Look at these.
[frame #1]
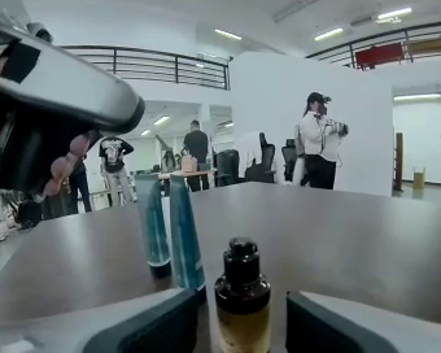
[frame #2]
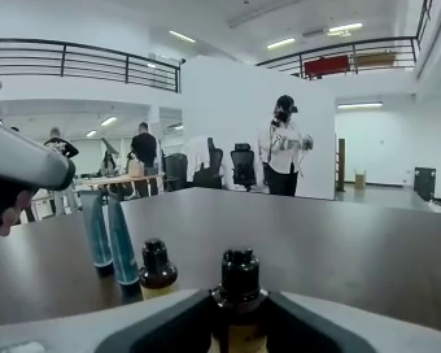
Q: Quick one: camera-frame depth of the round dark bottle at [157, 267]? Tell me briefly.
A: 0.13 m, roughly.
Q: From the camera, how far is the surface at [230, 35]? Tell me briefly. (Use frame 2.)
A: Maybe 6.66 m.
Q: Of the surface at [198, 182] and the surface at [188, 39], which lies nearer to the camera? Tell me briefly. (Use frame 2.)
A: The surface at [198, 182] is the nearer one.
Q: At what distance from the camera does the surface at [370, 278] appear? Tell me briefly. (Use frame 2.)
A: About 0.17 m from the camera.
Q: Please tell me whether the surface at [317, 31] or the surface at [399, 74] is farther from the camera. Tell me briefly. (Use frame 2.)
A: The surface at [317, 31] is further away.
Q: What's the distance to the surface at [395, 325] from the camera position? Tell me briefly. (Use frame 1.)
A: About 0.03 m from the camera.
